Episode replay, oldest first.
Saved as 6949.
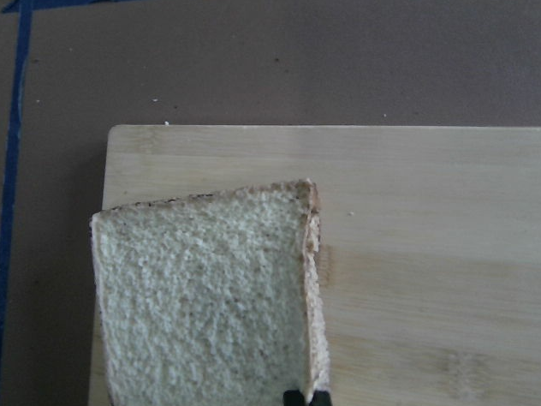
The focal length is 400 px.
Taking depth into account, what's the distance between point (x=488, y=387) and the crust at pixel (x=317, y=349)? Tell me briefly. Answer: roughly 7.6 centimetres
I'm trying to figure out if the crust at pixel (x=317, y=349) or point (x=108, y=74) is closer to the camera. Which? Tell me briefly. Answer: Going with the crust at pixel (x=317, y=349).
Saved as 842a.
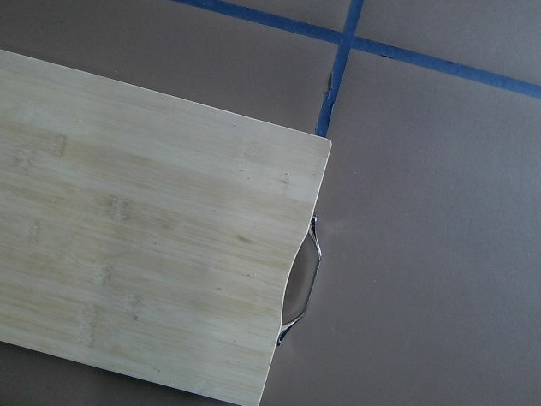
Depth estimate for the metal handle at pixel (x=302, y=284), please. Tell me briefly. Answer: Maybe 34.9 centimetres.
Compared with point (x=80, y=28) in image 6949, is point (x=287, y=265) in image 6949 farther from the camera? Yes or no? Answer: No
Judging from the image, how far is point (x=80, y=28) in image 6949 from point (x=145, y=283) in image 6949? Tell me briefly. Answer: Around 17.5 centimetres, point to point.
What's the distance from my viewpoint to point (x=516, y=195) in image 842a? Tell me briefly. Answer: That's 34.2 centimetres.
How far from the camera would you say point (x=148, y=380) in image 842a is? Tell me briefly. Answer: Close to 35.4 centimetres.
